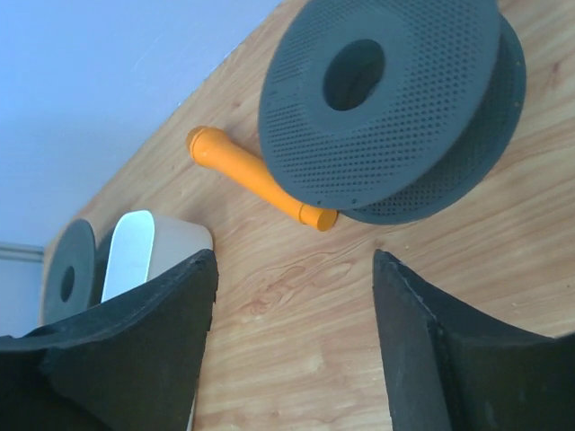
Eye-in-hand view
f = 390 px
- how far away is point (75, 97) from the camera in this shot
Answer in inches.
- I'd say 21.8 in.
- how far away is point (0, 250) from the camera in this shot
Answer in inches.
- I'd say 34.8 in.
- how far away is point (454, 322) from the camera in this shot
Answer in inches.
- I'd say 3.0 in.
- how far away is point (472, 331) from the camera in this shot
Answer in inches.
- I'd say 2.7 in.
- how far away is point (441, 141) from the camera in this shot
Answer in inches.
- I'd say 8.5 in.
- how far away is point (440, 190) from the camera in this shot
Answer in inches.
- I'd say 11.0 in.
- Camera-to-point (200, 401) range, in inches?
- Its depth is about 16.7 in.
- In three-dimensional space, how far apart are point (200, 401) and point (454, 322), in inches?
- roughly 16.3 in
